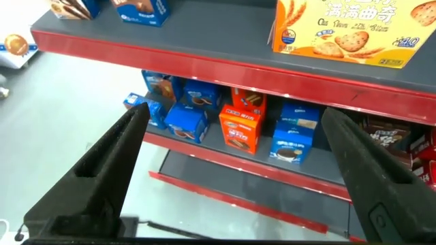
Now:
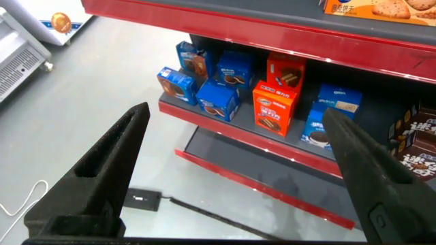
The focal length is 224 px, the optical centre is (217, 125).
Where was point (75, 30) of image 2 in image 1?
[33, 51]
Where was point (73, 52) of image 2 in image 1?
[31, 76]
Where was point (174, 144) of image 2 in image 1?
[147, 167]
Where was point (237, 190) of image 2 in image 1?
[215, 207]
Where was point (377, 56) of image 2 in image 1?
[321, 91]
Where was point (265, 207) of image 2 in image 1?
[244, 220]
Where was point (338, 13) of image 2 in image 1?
[284, 52]
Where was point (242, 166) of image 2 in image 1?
[218, 182]
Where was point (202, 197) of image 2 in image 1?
[181, 218]
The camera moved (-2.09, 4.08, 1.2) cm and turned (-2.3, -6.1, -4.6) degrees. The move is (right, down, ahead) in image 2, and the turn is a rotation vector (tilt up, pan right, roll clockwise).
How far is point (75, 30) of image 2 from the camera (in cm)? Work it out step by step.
Same point in image 1: (33, 51)
Lens distortion: small
Corrected for the turn = (33, 51) rotated by (2.3, 6.1, 4.6) degrees = (74, 34)
Disparity in y = 34 - 30 = 4 px, too small to triangulate
Estimated depth ≈ 206.0 cm
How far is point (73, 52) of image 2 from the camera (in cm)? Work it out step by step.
Same point in image 1: (31, 76)
Lens distortion: small
Corrected for the turn = (31, 76) rotated by (2.3, 6.1, 4.6) degrees = (71, 58)
Disparity in y = 58 - 52 = 6 px, too small to triangulate
Estimated depth ≈ 194.2 cm
